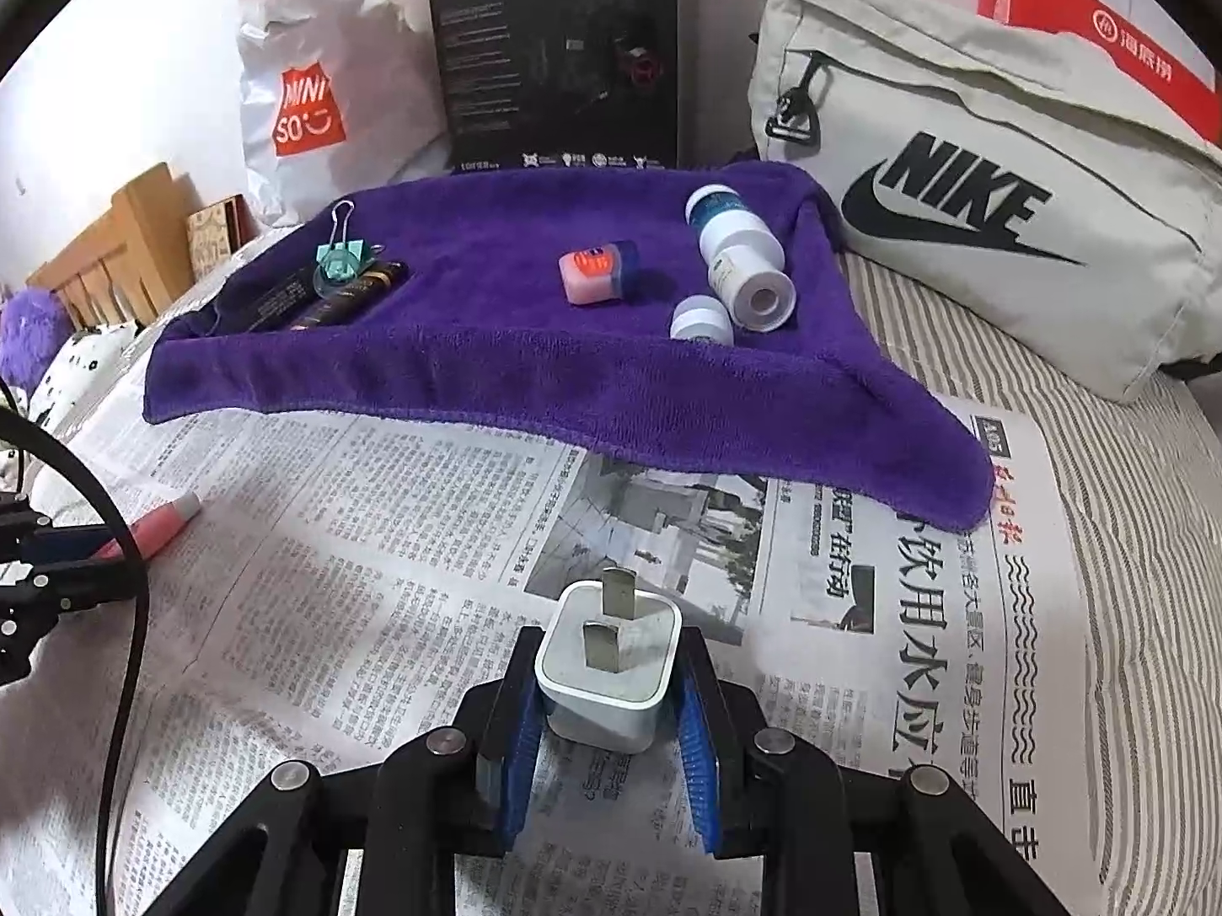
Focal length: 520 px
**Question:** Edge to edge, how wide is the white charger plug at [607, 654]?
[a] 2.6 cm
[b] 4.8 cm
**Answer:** [a] 2.6 cm

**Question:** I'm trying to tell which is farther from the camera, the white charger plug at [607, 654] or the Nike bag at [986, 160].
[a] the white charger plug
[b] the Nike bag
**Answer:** [b] the Nike bag

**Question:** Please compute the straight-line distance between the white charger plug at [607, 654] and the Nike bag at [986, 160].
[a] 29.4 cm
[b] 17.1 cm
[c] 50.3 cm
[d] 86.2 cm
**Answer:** [a] 29.4 cm

